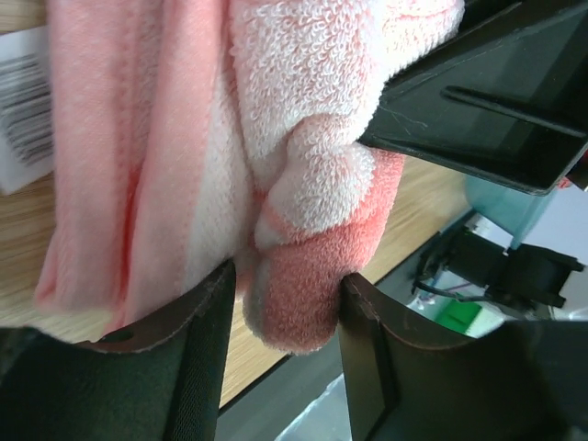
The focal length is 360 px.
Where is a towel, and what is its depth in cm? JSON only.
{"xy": [211, 118], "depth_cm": 9.9}
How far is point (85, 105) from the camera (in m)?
0.087
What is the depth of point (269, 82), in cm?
9.3
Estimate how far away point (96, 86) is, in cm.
8.7
